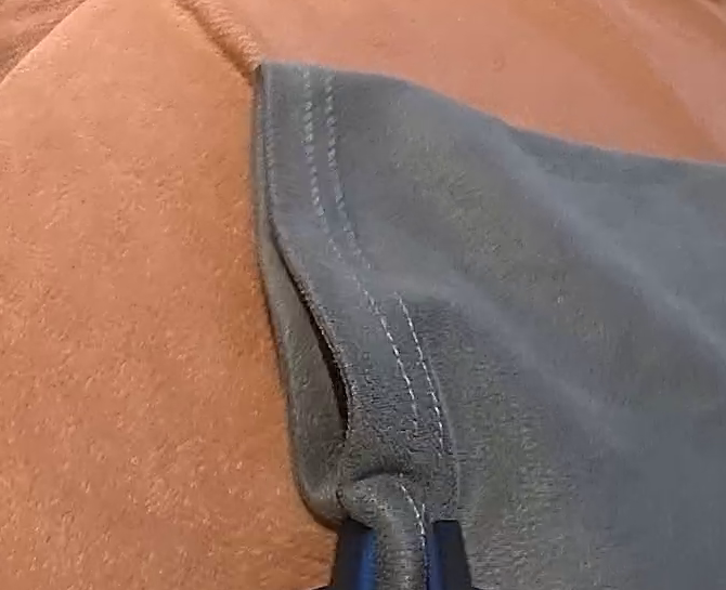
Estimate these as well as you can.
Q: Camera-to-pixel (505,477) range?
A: 11.9 cm
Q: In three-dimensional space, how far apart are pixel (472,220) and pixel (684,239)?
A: 6.7 cm
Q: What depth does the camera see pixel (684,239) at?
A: 17.1 cm
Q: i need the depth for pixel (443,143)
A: 15.8 cm
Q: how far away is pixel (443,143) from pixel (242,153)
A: 4.8 cm
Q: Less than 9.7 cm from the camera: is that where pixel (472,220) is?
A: No
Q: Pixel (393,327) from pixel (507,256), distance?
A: 3.9 cm
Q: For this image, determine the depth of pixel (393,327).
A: 12.4 cm
